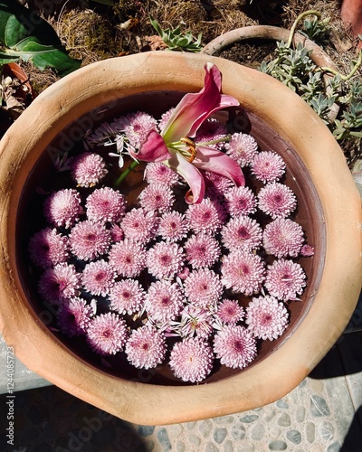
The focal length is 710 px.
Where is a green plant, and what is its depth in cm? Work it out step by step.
Pixel: (177, 38)
Endpoints: (150, 22), (201, 48)
Size in pixels = sqrt((201 - 150)^2 + (48 - 22)^2) = 57 px
True size: about 8.4 cm
Distance from the camera = focal length * true size / size in pixels = 710 * 8.4 / 57 = 104.6 cm
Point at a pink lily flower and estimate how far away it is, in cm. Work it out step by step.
Pixel: (184, 144)
Endpoints: (185, 200), (209, 62)
Size in pixels = sqrt((209 - 185)^2 + (200 - 62)^2) = 140 px
True size: about 15.6 cm
Distance from the camera = focal length * true size / size in pixels = 710 * 15.6 / 140 = 79.1 cm
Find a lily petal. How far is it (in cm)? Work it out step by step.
Pixel: (197, 107)
Endpoints: (166, 141), (220, 72)
Size in pixels = sqrt((220 - 166)^2 + (141 - 72)^2) = 88 px
True size: about 9.7 cm
Distance from the camera = focal length * true size / size in pixels = 710 * 9.7 / 88 = 78.3 cm
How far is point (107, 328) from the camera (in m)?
0.817
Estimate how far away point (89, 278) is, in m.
0.831
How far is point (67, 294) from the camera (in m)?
0.828
